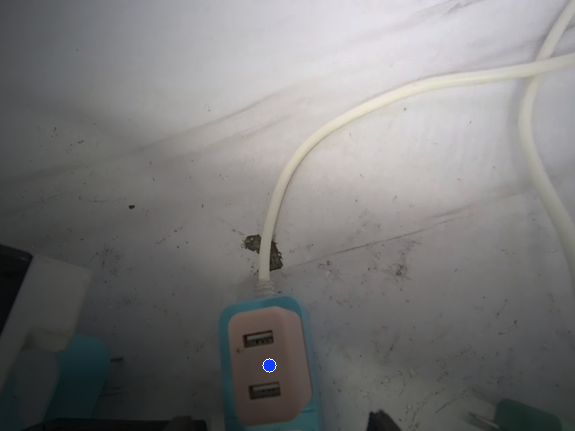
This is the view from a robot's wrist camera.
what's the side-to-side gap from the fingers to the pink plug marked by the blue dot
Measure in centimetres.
0.2 centimeters left
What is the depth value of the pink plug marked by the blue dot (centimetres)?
14.4 centimeters
